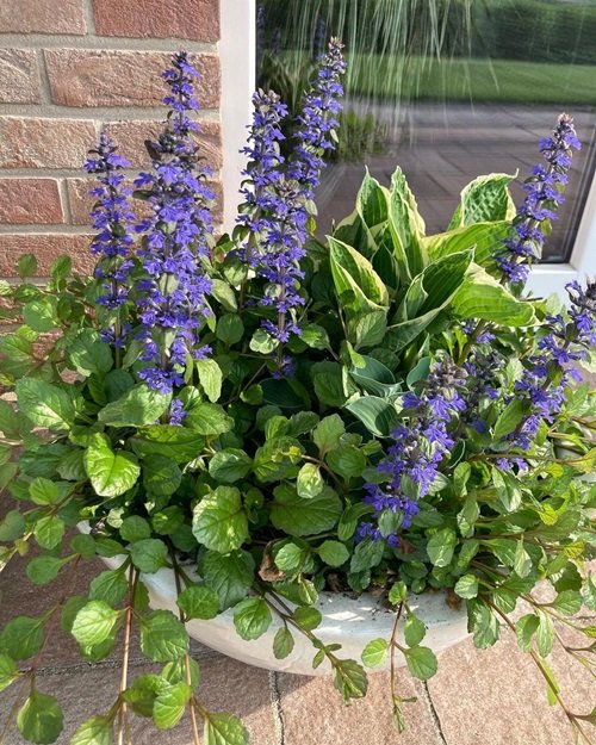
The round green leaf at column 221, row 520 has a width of 5 cm.
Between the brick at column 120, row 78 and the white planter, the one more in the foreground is the white planter.
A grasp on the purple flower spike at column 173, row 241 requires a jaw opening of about 5 cm.
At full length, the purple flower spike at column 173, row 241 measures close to 27 cm.
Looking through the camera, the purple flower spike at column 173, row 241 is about 88 cm away.
